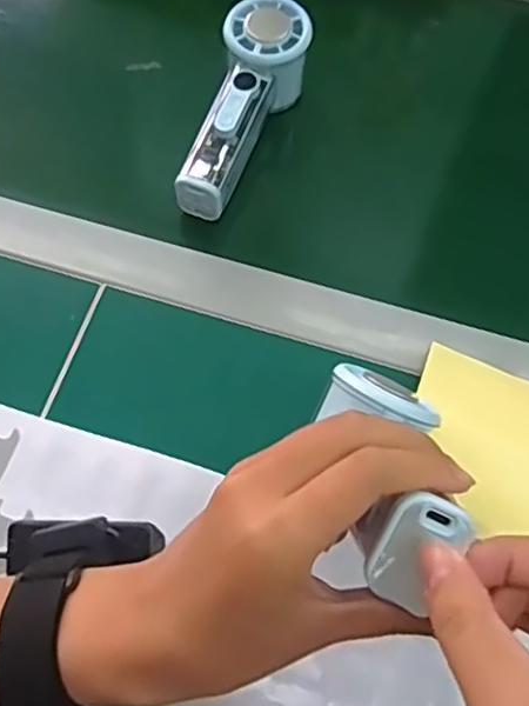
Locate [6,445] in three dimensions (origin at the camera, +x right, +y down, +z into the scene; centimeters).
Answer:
(-14.0, 4.9, 39.4)

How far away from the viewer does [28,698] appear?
0.277m

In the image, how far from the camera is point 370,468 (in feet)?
0.813

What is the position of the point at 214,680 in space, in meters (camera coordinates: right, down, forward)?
(-0.018, 0.118, 0.273)

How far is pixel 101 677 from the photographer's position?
10.79 inches

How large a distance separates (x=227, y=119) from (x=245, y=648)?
0.318 meters

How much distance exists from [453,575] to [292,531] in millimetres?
52

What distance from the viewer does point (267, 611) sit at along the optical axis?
9.93 inches

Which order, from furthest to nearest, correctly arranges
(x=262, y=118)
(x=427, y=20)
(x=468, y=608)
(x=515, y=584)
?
(x=427, y=20) → (x=262, y=118) → (x=515, y=584) → (x=468, y=608)

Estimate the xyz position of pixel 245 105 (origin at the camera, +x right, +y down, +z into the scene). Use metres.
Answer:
(-0.013, -0.160, 0.463)

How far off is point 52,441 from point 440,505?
8.74 inches

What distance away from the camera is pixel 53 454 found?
391 mm

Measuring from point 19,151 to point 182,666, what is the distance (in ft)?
1.653

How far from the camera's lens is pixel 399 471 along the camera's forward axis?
250mm

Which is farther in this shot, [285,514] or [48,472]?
[48,472]

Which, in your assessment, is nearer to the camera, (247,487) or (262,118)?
(247,487)

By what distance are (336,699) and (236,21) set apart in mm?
403

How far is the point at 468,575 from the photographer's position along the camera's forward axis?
23.7cm

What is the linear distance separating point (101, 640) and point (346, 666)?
0.136 metres

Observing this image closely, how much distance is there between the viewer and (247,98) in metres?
0.465

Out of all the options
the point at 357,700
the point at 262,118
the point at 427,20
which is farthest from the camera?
the point at 427,20

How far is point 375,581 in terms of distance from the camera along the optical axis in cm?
25.7
